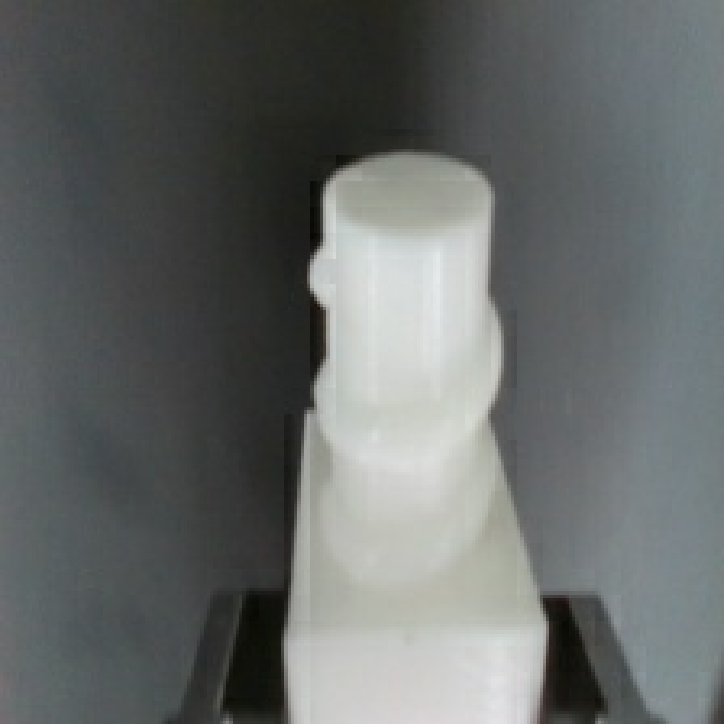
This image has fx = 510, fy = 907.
- farther from viewpoint the point at x=467, y=33 vs the point at x=250, y=583: point at x=250, y=583
- farther item, the point at x=286, y=37 vs the point at x=544, y=450: point at x=544, y=450
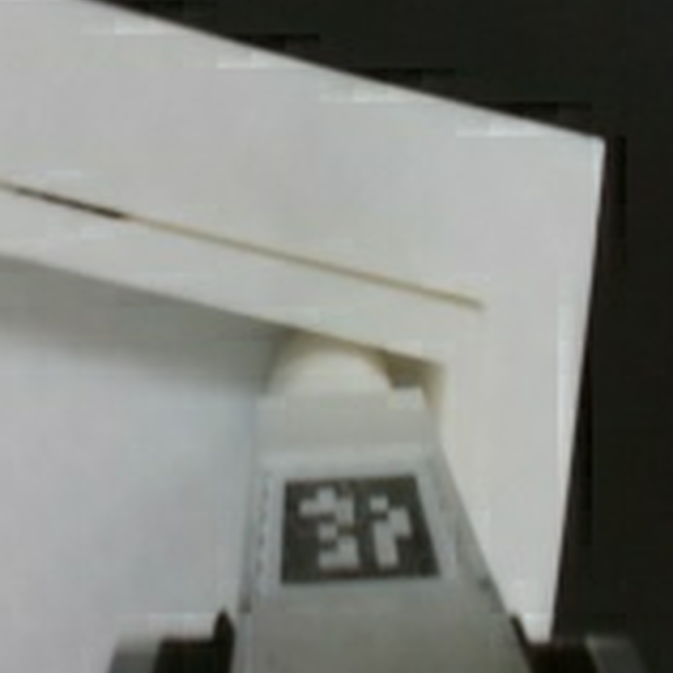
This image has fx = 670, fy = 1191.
- farther from viewpoint the point at x=163, y=266 vs the point at x=483, y=10: point at x=483, y=10
- farther item, the point at x=453, y=210 vs the point at x=10, y=372: point at x=10, y=372
